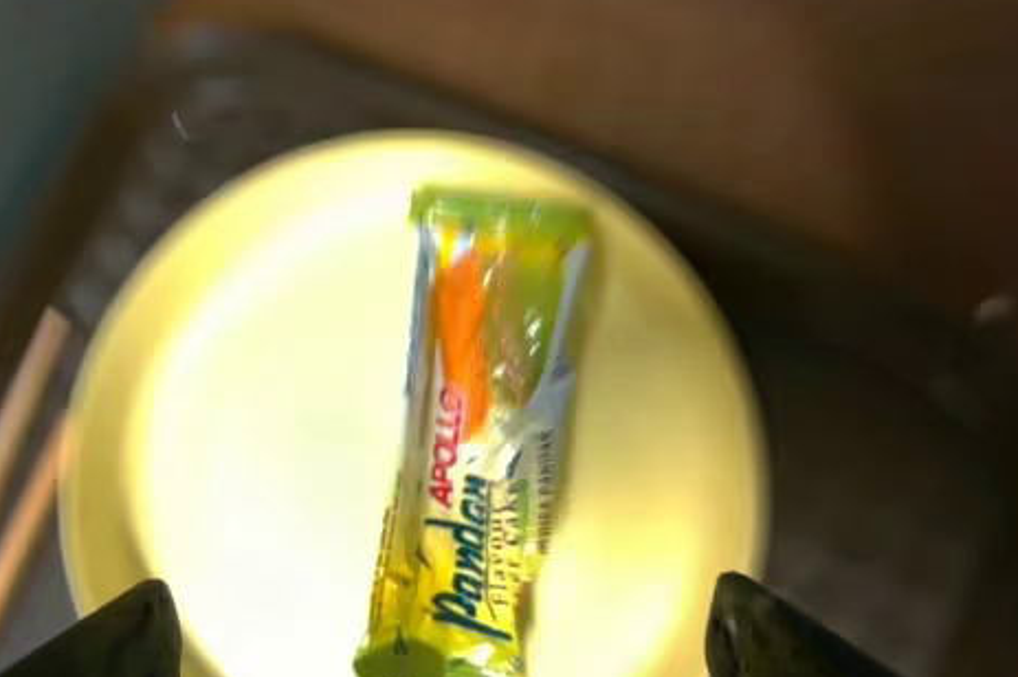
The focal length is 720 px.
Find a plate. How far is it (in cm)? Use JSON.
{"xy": [238, 394], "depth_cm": 21.2}
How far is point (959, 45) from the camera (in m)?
0.20
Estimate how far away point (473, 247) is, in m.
0.20
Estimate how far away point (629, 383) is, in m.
0.20
